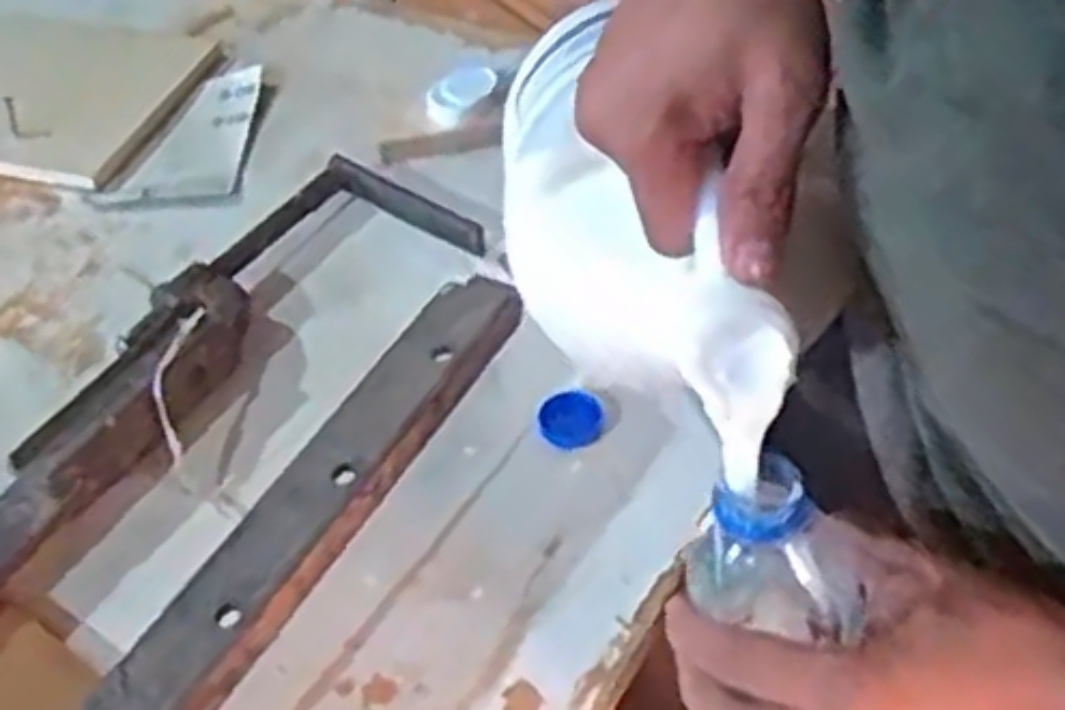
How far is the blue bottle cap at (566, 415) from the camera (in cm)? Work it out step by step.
Endpoints: (536, 418), (606, 418)
Real span: about 3.4 cm
Span in the image = 606 - 536 = 70 px
Focal length: about 1200 px
Depth = focal length * real span / span in the image = 1200 * 3.4 / 70 = 58.3 cm
